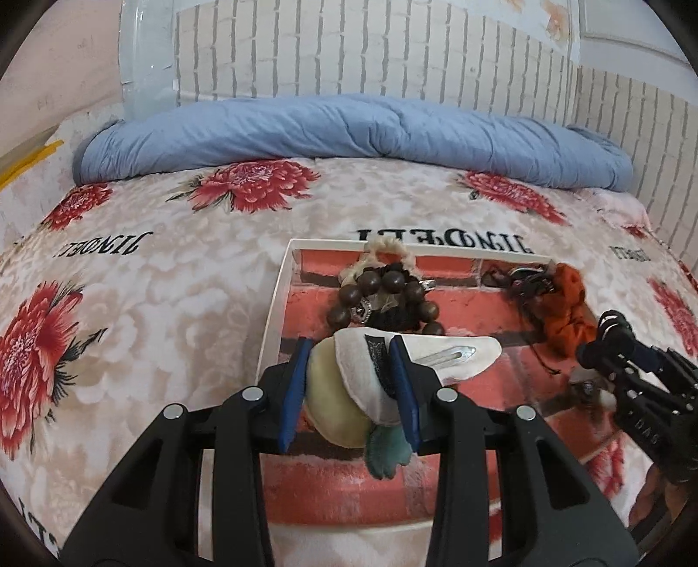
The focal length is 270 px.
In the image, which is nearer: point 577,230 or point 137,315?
point 137,315

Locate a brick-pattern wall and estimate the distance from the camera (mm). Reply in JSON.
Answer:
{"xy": [349, 48], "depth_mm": 715}

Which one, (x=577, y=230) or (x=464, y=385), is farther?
(x=577, y=230)

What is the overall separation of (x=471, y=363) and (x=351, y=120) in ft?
1.92

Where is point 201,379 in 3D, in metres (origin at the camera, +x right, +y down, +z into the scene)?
(-0.109, 0.075, 0.168)

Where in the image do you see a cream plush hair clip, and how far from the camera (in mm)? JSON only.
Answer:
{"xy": [356, 370], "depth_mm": 101}

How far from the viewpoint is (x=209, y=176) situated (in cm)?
50.0

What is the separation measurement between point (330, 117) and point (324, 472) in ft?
2.09

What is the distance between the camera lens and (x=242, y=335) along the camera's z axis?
0.20m

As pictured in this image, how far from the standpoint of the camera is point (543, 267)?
0.28 metres

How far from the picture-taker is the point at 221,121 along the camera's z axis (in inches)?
20.71

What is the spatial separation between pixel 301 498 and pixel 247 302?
0.558 ft

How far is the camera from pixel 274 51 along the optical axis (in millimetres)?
691

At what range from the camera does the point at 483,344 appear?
145 millimetres

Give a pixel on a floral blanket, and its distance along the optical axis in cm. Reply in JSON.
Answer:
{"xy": [131, 279], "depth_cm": 24.4}

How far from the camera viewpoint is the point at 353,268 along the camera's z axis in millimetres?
255

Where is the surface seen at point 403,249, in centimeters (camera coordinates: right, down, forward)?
(5.1, -2.7, 24.9)

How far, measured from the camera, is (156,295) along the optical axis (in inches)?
9.06

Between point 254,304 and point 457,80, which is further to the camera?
point 457,80

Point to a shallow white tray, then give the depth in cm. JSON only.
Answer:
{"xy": [273, 314], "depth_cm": 19.1}

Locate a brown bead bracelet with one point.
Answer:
(388, 292)

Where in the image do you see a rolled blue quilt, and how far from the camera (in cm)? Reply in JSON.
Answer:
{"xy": [358, 131], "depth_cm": 55.7}

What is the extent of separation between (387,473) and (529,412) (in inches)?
2.56
